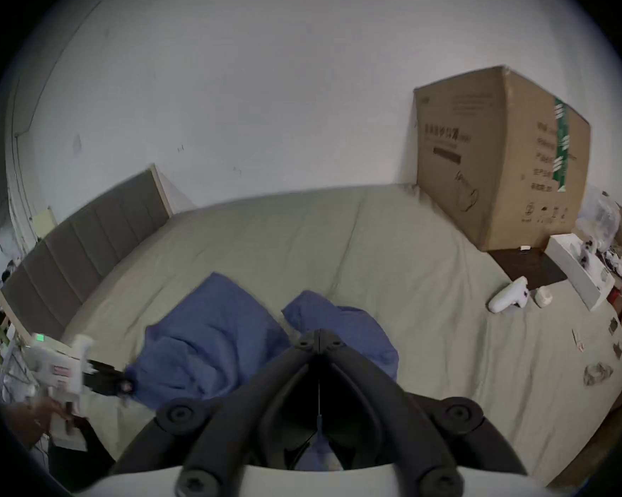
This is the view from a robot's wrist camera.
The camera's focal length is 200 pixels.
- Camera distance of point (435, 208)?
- 26.1 inches
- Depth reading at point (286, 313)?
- 14.5 inches
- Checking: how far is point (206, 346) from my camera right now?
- 12.8 inches
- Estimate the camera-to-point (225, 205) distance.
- 41.1 inches
